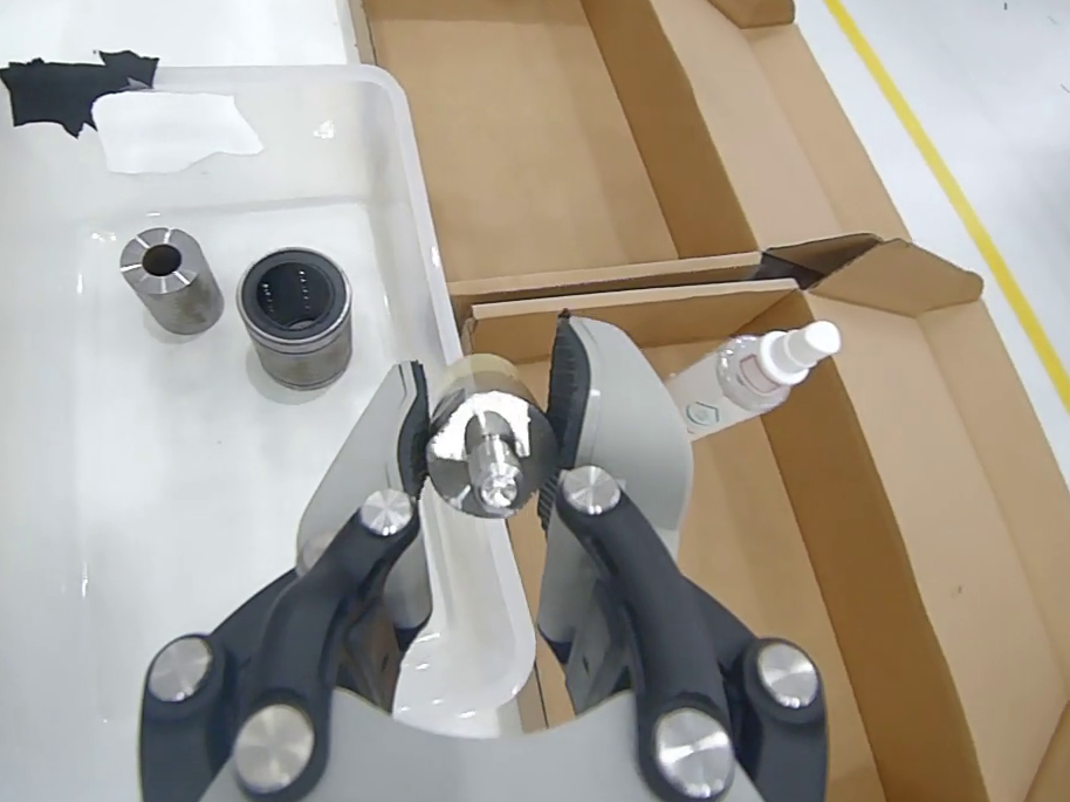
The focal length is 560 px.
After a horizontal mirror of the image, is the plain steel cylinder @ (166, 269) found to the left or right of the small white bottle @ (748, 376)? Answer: right
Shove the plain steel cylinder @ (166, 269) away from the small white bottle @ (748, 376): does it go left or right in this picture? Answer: left
